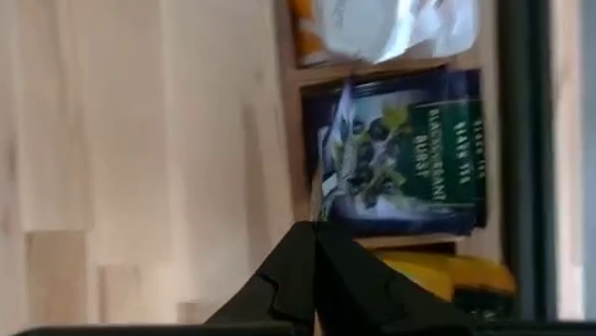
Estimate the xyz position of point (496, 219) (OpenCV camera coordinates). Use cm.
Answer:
(10.5, 2.8, 22.4)

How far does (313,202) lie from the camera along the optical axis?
197mm

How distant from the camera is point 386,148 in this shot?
0.583 ft

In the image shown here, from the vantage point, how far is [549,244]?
215 mm

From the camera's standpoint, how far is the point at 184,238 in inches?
9.16

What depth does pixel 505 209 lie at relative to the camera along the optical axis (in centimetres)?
22.3

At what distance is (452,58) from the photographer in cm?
16.7

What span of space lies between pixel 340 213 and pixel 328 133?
3.8 cm

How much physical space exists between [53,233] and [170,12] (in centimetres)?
14.5

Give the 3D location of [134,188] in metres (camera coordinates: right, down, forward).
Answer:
(-0.094, 0.012, 0.232)

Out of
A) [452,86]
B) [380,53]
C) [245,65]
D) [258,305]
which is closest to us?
[258,305]

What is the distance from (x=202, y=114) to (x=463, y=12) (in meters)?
0.140

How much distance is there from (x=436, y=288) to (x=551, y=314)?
90 millimetres

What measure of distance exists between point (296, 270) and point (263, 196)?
0.515 feet

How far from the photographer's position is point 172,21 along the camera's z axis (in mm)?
228

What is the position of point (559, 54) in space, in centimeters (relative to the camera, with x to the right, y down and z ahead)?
(13.6, -5.9, 21.9)

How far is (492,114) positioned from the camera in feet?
0.736

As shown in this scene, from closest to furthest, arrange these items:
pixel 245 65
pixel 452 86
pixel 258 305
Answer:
pixel 258 305 → pixel 452 86 → pixel 245 65

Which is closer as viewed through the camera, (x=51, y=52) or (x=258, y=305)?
(x=258, y=305)

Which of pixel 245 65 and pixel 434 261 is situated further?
pixel 245 65

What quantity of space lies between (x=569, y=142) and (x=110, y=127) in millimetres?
250

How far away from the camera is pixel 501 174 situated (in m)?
0.223

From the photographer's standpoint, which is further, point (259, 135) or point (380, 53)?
point (259, 135)
